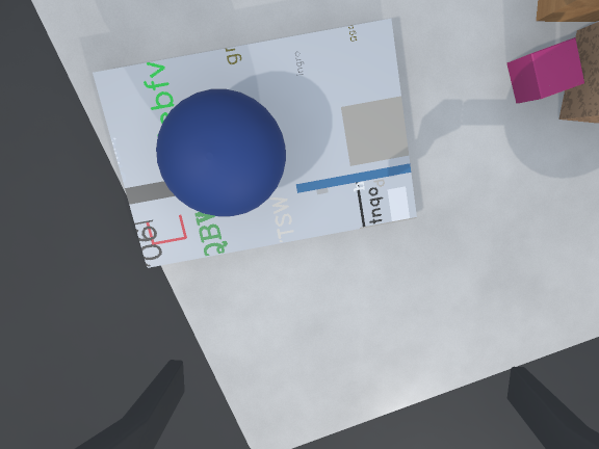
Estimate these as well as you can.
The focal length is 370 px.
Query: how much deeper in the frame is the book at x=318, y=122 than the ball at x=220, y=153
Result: Depth-wise, the book at x=318, y=122 exceeds the ball at x=220, y=153 by 6.1 cm.
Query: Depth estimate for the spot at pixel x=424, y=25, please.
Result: The camera's distance to the spot at pixel x=424, y=25 comes out to 23.0 cm.
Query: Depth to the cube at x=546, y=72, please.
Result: Seen from the camera, the cube at x=546, y=72 lies at a depth of 21.1 cm.
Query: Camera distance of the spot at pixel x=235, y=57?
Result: The image puts the spot at pixel x=235, y=57 at a depth of 22.3 cm.
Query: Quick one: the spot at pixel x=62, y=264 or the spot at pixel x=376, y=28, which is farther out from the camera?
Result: Between the spot at pixel x=62, y=264 and the spot at pixel x=376, y=28, the one that lies farther from the camera is the spot at pixel x=62, y=264.
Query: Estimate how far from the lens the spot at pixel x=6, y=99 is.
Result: Measured from the camera, the spot at pixel x=6, y=99 is 24.0 cm away.
